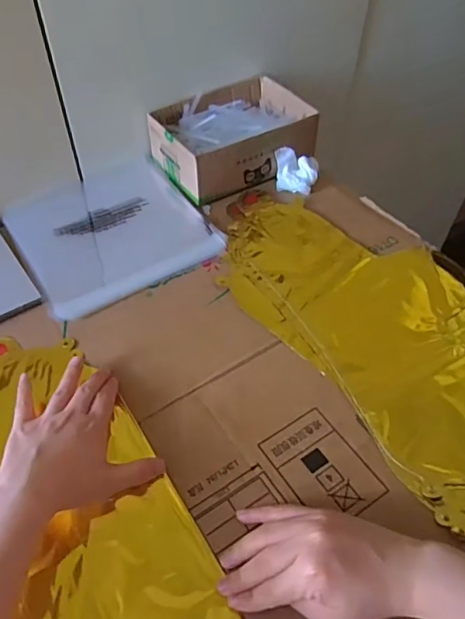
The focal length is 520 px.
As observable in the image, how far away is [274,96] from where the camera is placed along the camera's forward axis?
0.724 meters

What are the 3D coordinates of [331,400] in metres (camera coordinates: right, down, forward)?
(0.088, 0.083, 0.474)

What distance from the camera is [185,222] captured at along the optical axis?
0.618 meters

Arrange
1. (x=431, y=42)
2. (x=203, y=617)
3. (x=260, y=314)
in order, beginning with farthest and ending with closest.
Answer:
(x=431, y=42)
(x=260, y=314)
(x=203, y=617)

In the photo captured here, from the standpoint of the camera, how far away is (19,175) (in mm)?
649

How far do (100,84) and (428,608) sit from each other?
646mm

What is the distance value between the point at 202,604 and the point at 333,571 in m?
0.103

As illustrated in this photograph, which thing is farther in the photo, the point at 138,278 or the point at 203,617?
the point at 138,278

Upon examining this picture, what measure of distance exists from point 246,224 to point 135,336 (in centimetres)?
20.2

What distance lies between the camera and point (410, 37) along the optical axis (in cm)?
138.6

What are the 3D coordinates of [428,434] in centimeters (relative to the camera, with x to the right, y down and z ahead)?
(16.8, 10.8, 45.5)

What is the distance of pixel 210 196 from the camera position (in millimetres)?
647

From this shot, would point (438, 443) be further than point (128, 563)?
Yes

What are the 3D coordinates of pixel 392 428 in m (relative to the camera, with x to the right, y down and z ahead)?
(0.138, 0.104, 0.456)

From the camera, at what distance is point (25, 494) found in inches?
13.47

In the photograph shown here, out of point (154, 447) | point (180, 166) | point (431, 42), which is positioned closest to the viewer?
point (154, 447)

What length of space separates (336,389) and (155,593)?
23.1cm

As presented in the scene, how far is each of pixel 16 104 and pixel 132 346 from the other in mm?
340

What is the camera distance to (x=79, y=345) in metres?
0.510

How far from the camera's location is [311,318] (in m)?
0.529

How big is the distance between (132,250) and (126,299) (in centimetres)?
6.9

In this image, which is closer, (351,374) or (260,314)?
(351,374)

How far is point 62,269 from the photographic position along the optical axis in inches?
22.18
